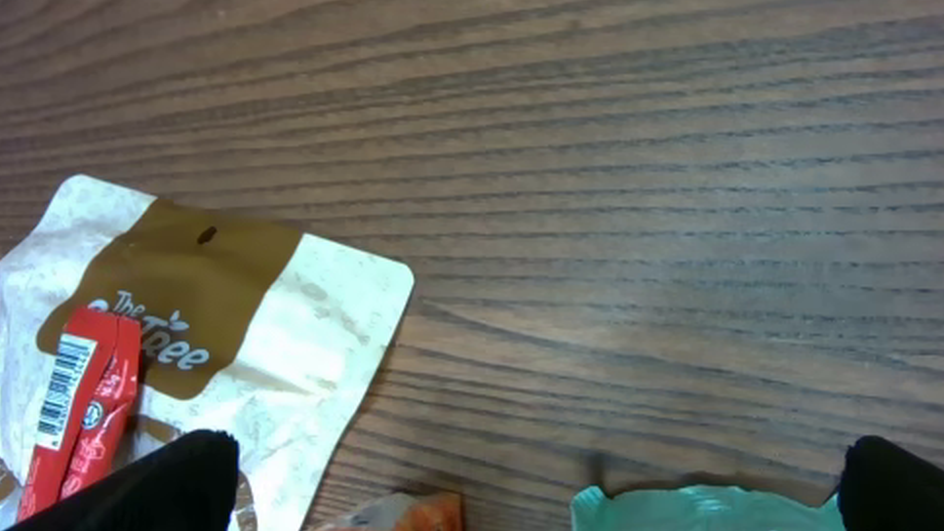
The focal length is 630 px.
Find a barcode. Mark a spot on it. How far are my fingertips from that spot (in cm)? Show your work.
Where the fingertips would meet: at (541, 467), depth ≈ 9.5 cm
Barcode: at (77, 348), depth ≈ 19.3 cm
Forward = object depth - fingertip depth = 19.3 - 9.5 = 9.8 cm
Right of the fingertips ≈ -14.4 cm
Down from the fingertips ≈ 0.0 cm
Distance = sqrt(forward^2 + right^2 + down^2) = sqrt(9.8^2 + (-14.4)^2 + 0.0^2) = 17.4 cm
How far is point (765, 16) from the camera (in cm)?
20.6
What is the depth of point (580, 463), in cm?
19.0
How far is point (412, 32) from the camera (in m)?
0.233
